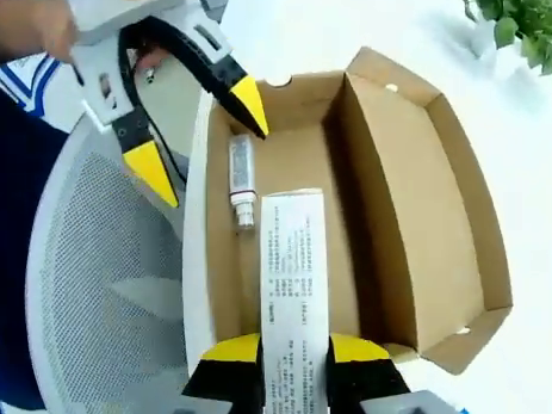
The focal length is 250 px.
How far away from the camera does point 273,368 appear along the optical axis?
8.8 centimetres

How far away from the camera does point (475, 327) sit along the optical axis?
0.165 metres

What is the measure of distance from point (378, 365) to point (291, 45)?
1.673 feet

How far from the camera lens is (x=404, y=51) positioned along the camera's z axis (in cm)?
38.7

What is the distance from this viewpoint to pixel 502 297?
0.182 metres

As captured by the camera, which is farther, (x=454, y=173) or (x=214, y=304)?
(x=454, y=173)

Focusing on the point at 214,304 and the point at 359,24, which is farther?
the point at 359,24

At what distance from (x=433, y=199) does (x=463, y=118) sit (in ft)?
0.748

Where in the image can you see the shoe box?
(389, 207)

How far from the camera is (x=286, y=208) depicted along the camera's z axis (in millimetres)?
110

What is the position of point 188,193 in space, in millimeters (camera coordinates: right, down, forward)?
(-116, -19, 320)

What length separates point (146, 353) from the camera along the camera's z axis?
22.9 centimetres

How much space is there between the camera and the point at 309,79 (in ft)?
0.839

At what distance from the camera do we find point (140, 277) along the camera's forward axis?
26.2 cm

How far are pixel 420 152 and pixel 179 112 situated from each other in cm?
158.3

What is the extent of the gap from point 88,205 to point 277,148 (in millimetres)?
241

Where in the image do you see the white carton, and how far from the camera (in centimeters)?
(293, 314), 9.4 centimeters

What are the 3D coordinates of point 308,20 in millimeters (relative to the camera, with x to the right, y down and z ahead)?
(64, -430, 458)

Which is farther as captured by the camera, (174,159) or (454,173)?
(174,159)
